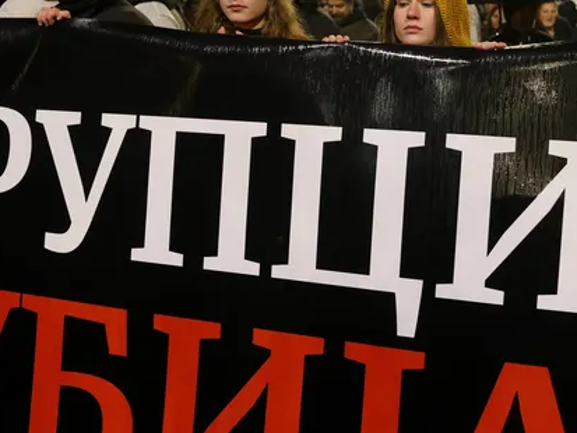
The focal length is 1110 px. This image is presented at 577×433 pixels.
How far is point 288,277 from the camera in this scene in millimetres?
2835

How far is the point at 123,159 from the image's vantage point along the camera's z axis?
3027 millimetres

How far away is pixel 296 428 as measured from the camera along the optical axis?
282 centimetres

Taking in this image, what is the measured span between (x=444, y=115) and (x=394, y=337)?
1.83 feet

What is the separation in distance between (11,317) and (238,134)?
86 centimetres

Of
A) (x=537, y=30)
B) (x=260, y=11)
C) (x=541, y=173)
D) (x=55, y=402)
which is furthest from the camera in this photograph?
(x=537, y=30)

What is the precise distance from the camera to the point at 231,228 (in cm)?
290

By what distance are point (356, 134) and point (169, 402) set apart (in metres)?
0.87

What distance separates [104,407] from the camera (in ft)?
9.99

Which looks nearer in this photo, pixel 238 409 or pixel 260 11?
pixel 238 409

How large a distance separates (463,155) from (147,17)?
11.2 ft

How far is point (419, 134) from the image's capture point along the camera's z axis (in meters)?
2.72

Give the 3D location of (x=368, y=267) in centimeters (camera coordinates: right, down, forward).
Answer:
(20, 13, 275)

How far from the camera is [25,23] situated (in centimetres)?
321

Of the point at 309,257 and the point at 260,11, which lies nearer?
the point at 309,257

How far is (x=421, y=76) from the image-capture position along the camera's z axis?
2738 mm

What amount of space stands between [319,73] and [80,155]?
0.73 m

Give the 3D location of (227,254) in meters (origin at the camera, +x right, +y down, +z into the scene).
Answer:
(-0.16, 0.10, 2.90)

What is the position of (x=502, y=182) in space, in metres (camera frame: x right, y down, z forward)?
(0.51, -0.08, 2.64)

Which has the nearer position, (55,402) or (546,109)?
(546,109)

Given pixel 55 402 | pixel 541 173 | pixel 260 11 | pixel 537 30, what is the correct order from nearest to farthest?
pixel 541 173 → pixel 55 402 → pixel 260 11 → pixel 537 30

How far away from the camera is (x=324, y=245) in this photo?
2796mm

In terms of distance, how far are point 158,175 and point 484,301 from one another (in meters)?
0.93
